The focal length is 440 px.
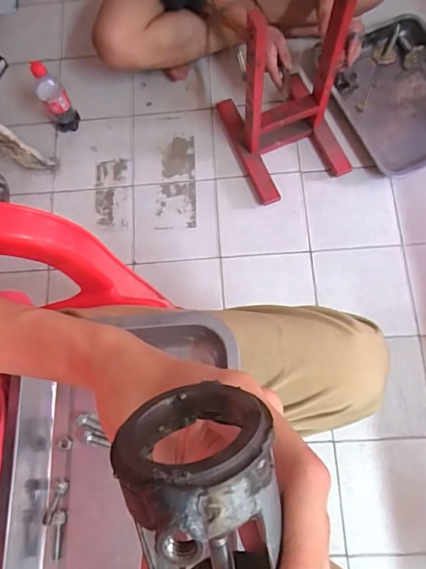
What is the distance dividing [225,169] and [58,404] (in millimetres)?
828

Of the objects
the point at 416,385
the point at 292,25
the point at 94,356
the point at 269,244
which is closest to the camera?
the point at 94,356

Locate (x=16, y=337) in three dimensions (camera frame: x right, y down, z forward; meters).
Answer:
(-0.115, 0.031, 0.256)

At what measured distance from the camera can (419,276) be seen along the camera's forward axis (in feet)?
3.391

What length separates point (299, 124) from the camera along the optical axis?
1.098 metres

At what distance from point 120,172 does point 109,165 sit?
41mm

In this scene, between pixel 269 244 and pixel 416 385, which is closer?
pixel 416 385

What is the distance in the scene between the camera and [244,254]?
1.068 meters

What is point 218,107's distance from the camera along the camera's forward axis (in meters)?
1.200

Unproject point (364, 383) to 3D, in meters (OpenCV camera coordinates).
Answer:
(0.143, 0.093, 0.422)

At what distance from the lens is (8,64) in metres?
1.336

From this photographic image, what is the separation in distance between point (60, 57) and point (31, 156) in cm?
40.1

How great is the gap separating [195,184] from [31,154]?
41.9 centimetres

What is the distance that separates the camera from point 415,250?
41.47 inches

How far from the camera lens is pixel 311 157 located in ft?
3.661

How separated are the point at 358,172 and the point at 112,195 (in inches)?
24.45

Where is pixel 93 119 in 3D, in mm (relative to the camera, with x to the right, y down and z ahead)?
(-329, -455, 1209)

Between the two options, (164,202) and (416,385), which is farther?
(164,202)

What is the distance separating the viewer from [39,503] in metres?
0.408

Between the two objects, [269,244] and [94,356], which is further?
[269,244]

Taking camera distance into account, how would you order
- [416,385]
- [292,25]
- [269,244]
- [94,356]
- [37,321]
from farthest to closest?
1. [292,25]
2. [269,244]
3. [416,385]
4. [37,321]
5. [94,356]

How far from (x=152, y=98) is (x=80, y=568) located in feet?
3.749

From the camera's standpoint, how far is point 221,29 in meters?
1.114
